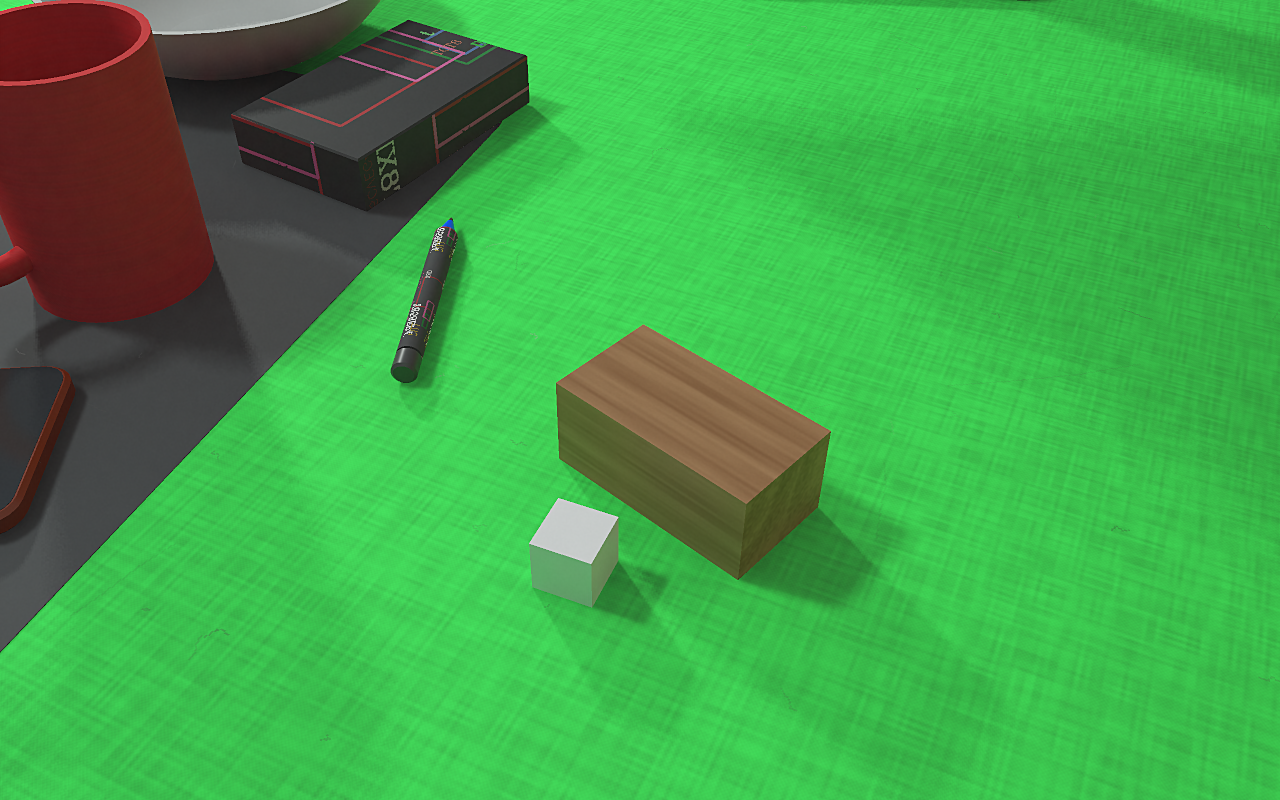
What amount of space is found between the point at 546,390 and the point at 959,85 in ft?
1.007

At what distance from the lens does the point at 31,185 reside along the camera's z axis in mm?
390

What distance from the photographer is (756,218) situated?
489mm

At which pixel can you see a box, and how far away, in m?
(382, 112), 0.500 m

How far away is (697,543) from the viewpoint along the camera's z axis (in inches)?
13.67

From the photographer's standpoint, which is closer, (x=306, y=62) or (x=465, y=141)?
(x=465, y=141)

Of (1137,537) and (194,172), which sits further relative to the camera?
(194,172)

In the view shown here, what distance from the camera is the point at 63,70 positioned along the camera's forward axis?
42.8 cm

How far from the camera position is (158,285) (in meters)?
0.429

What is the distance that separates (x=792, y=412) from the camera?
349mm

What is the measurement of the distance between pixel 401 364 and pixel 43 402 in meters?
0.117

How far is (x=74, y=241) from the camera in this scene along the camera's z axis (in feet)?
1.329

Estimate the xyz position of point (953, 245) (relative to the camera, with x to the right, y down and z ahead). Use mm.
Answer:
(129, -64, 476)

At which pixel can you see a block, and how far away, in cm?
(691, 448), 33.6 cm

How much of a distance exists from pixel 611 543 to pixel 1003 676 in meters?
0.115

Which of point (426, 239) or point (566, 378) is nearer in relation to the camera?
point (566, 378)

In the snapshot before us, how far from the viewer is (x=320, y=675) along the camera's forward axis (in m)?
0.315

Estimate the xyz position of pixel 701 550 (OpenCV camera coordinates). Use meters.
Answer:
(0.019, 0.045, 0.348)

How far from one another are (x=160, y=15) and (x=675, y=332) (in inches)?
14.78
